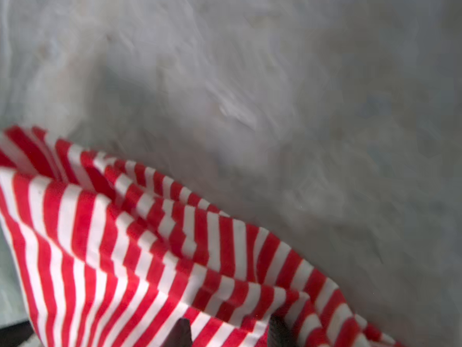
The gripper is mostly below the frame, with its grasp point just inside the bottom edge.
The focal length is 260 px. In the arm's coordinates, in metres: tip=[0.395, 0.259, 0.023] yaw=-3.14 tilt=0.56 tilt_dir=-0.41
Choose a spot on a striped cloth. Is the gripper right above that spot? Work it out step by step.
Striped cloth: at (131, 256)
Where the gripper would land: (226, 329)
Error right in the picture ≈ -0.043 m
Error up in the picture ≈ 0.018 m
Picture right, in the arm's axes = (cos(yaw), sin(yaw)) = (cos(-3.14), sin(-3.14)) = (-1.000, -0.002)
Picture up, in the arm's axes = (-sin(yaw), cos(yaw)) = (0.002, -1.000)
Move = error right × picture right + error up × picture up = -0.043 × (-1.000, -0.002) + 0.018 × (0.002, -1.000) = (0.043, -0.018) m
New position = tip + move = (0.395, 0.259) + (0.043, -0.018) = (0.438, 0.241) m
Length of the move = √(0.043² + (-0.018)²) = 0.047 m
Lined up (within 0.02 m)? 0.047 ≥ 0.02, so no
